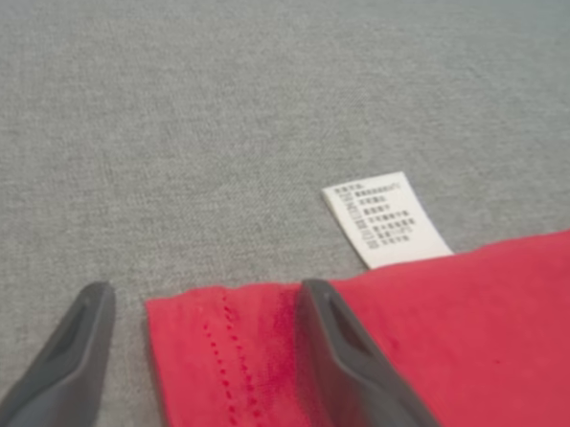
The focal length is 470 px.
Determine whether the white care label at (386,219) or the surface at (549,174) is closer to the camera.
Of the two, the white care label at (386,219) and the surface at (549,174), the one nearest the camera is the white care label at (386,219).

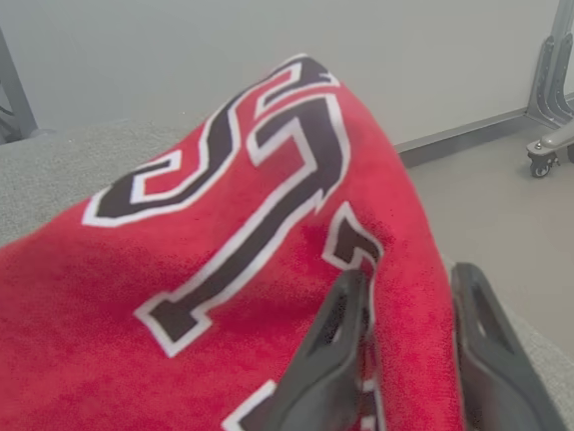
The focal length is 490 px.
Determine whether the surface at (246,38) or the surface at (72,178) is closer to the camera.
Of the two, the surface at (246,38) and the surface at (72,178), the one nearest the camera is the surface at (72,178).

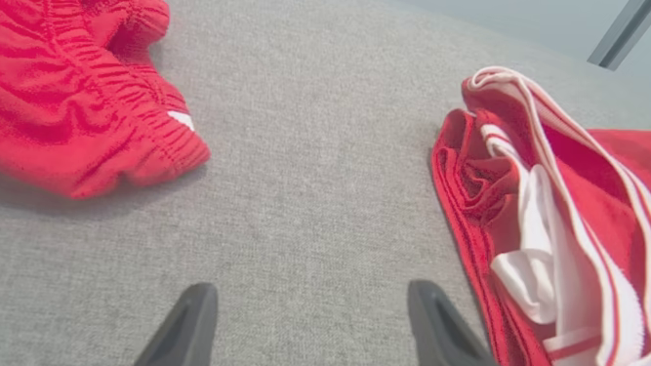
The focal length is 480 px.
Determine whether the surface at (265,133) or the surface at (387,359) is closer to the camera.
Of the two, the surface at (265,133) and the surface at (387,359), the one nearest the camera is the surface at (387,359).

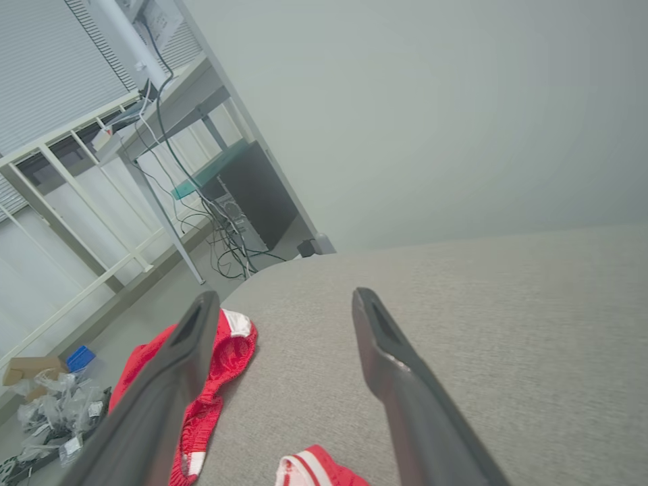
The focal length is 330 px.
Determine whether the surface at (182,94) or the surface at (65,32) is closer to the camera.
Of the two, the surface at (182,94) and the surface at (65,32), the one nearest the camera is the surface at (182,94).

